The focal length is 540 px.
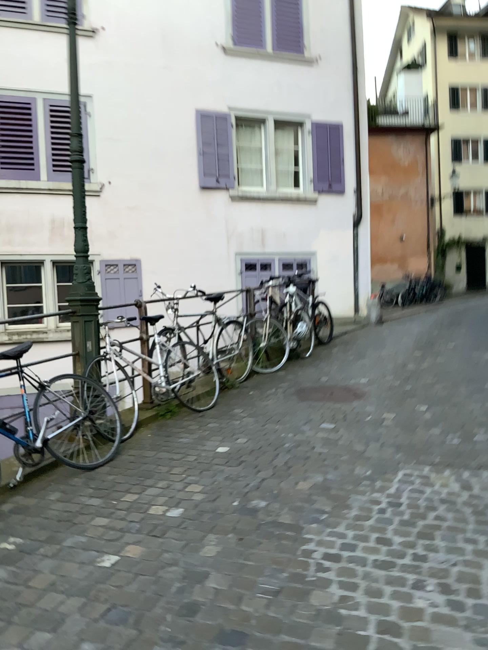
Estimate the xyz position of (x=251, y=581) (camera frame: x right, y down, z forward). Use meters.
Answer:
(0.04, 1.07, 2.21)

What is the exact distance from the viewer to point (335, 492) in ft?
9.90

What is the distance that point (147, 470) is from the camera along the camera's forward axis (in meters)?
3.42

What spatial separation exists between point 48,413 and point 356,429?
219cm

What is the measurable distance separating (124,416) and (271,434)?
1.27 metres

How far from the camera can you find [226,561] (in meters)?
2.36

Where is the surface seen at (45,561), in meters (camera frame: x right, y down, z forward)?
(-0.87, 1.07, 2.39)

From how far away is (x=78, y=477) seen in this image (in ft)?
11.0

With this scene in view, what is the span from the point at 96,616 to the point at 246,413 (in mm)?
2680

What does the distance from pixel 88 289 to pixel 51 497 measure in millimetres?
1587

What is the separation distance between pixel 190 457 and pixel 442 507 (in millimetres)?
1607

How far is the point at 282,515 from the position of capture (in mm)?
2768

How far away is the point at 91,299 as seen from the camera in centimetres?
405

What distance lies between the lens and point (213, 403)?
4.96 meters

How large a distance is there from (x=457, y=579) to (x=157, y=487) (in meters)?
1.67

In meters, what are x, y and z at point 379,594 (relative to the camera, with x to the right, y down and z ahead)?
(0.53, 1.07, 2.10)

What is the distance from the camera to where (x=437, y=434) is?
3934 mm

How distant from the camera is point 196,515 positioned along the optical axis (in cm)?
279
